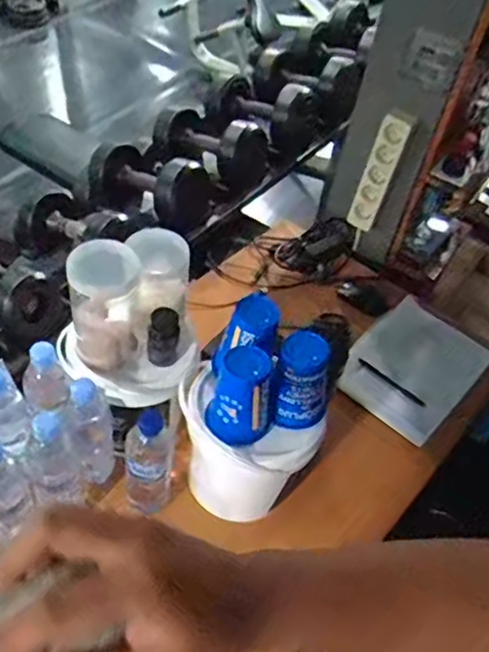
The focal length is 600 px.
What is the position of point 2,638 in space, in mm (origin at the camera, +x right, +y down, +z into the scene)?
(-113, 145, 260)

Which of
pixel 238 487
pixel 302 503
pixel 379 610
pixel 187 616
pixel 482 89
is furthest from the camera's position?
pixel 482 89

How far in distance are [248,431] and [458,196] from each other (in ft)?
3.282

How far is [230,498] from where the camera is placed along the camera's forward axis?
2.856ft

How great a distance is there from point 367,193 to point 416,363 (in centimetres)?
43.1

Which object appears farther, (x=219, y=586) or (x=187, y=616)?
(x=219, y=586)

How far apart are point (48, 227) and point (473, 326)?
1.353 m

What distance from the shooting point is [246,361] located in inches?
29.60

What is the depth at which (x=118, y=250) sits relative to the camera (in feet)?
2.609

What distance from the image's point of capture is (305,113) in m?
1.718

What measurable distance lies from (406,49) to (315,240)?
17.89 inches

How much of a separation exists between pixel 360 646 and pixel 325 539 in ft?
2.278

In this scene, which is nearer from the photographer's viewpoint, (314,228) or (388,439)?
(388,439)

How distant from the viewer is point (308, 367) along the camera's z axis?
0.771m

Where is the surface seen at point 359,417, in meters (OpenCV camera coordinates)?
(0.212, 0.172, 1.125)

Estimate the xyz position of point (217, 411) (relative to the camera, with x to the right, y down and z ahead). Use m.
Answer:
(-0.037, 0.114, 0.787)

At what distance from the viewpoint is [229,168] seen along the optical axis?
5.014ft

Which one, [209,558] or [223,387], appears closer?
[209,558]

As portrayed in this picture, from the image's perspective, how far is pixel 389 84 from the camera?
126.5 centimetres

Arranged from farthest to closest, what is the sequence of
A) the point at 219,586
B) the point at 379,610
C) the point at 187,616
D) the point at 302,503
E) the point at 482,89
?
the point at 482,89
the point at 302,503
the point at 379,610
the point at 219,586
the point at 187,616

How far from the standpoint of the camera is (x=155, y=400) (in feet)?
2.830

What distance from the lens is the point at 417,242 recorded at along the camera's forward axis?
156.3 centimetres

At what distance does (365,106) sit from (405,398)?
2.030 feet
